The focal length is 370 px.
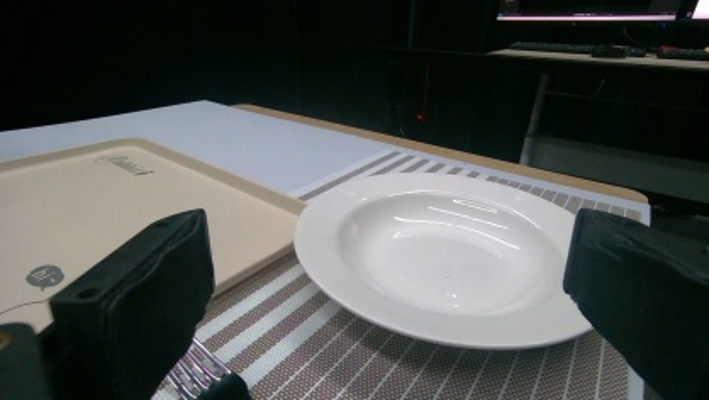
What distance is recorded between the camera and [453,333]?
0.175 m

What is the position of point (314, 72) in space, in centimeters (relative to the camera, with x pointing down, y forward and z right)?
(-52.9, 151.8, -16.4)

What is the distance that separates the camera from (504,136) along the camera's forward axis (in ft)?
5.896

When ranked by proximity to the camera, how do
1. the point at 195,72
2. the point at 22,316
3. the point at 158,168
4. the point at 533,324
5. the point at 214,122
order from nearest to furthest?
the point at 533,324
the point at 22,316
the point at 158,168
the point at 214,122
the point at 195,72

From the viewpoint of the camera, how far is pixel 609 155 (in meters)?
1.448

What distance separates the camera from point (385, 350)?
209mm

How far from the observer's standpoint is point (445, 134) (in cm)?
202.5

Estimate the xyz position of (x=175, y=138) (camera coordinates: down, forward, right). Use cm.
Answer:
(-9.4, 55.5, -27.1)

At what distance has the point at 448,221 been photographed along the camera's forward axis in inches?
12.53

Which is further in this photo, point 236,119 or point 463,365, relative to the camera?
point 236,119

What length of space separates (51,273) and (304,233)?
18.2 centimetres

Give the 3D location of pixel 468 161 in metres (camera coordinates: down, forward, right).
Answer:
(-0.056, 0.545, 0.169)

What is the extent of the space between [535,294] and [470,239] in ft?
0.241

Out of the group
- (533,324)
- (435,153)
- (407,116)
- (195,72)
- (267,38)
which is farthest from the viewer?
(407,116)

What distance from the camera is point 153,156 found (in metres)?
0.477

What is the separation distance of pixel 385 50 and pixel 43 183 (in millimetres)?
1173

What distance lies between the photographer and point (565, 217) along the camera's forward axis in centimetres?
27.9

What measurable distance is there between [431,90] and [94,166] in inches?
71.44

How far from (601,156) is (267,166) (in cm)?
148.8

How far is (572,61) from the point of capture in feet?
3.467

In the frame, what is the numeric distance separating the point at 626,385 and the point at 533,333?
0.070 meters

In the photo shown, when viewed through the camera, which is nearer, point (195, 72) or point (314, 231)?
point (314, 231)

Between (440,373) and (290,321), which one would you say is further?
(290,321)
